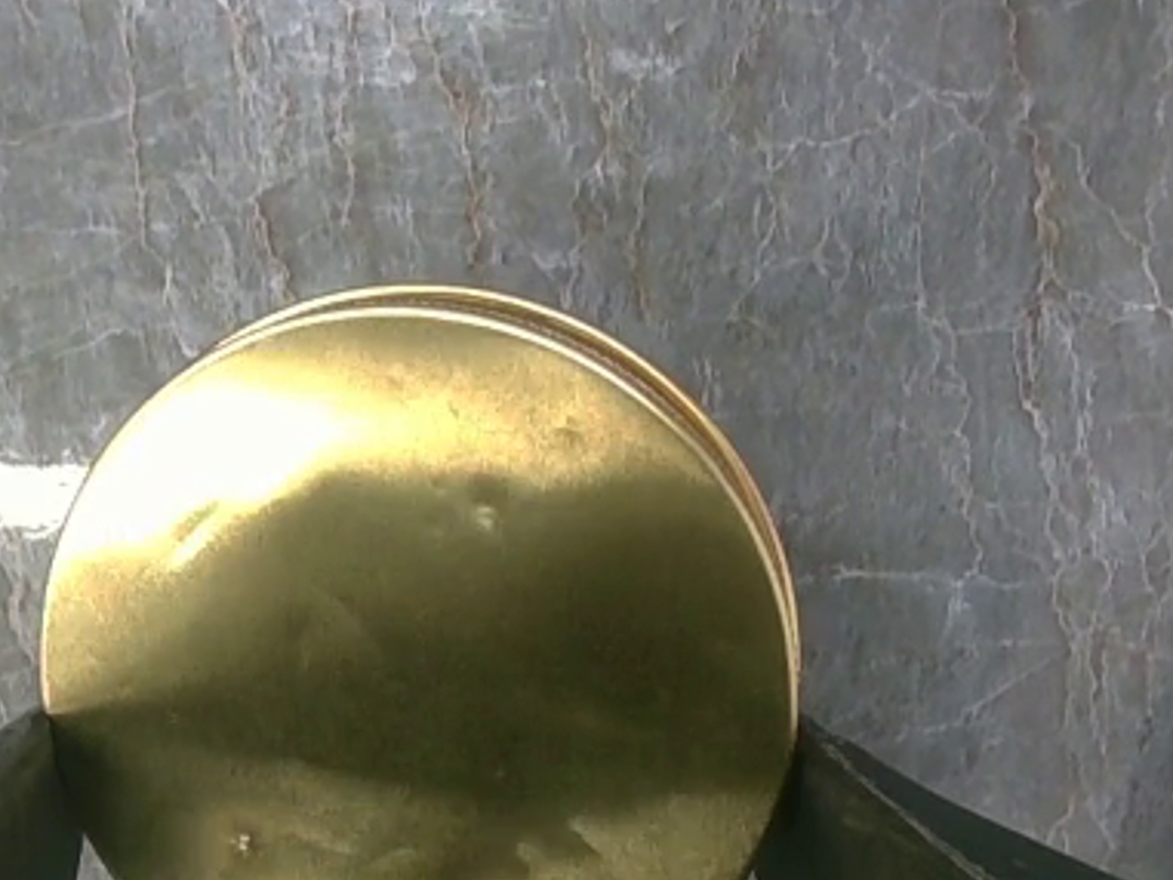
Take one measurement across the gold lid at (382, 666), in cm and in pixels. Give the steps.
Actual size: about 8.0 cm
Opposite edges: (44, 666), (795, 666)
Size in the image = 795 - 44 = 751 px
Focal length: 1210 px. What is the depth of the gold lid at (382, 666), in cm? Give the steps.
Depth = focal length * actual size / size in the image = 1210 * 8.0 / 751 = 12.9 cm
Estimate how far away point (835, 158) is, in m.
0.19
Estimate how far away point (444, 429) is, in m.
0.12
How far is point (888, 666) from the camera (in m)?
0.21
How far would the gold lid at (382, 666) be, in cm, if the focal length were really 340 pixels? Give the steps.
Depth = focal length * actual size / size in the image = 340 * 8.0 / 751 = 3.6 cm
